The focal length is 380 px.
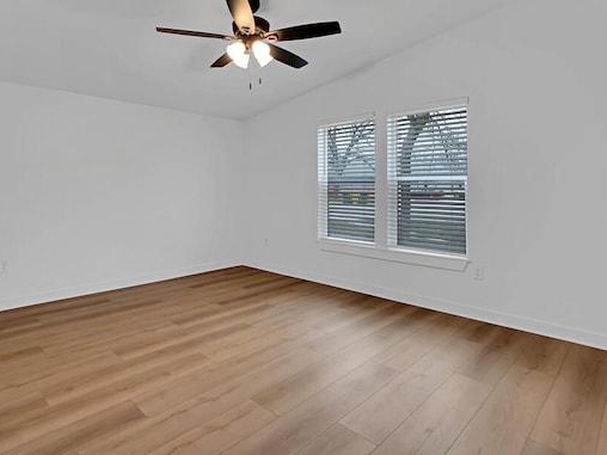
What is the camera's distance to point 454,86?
373 centimetres

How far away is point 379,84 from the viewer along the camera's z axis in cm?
428

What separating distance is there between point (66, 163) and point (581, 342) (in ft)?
17.0

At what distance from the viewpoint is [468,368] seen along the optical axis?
8.77 feet

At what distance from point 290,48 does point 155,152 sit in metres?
2.28

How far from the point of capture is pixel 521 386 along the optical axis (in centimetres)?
245

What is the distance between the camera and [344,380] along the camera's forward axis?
2463 mm

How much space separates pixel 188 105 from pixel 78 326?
3.02 m

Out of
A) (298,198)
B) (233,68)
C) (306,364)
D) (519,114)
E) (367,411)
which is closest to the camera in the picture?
(367,411)

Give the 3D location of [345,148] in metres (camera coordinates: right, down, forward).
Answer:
(0.52, -0.98, 4.76)

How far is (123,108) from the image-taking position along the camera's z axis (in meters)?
4.49

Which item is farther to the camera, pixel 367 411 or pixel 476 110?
pixel 476 110

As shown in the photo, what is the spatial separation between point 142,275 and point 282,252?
1937 millimetres

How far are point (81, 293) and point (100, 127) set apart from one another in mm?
1951

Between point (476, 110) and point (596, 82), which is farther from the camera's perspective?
point (476, 110)

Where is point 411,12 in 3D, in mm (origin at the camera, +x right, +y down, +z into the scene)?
(922, -1851, 3333)

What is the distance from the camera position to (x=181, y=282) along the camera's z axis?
4.91m

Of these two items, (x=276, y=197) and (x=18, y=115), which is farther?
(x=276, y=197)

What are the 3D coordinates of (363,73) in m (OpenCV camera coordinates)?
(0.68, -1.77, 4.40)

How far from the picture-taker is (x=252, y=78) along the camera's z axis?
169 inches

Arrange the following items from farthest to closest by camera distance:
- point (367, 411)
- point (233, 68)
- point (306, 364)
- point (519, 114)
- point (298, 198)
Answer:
point (298, 198) → point (233, 68) → point (519, 114) → point (306, 364) → point (367, 411)

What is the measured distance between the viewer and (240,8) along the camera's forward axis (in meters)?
2.36

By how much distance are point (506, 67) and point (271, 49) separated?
2.07 metres
